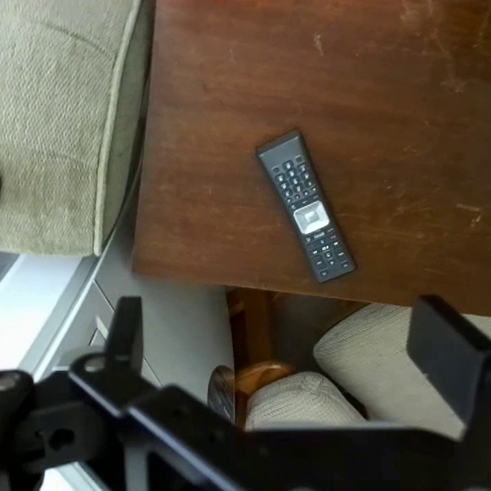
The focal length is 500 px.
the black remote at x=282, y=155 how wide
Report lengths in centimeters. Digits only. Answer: 4.3
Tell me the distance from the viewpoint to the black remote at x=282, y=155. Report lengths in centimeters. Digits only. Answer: 54.5
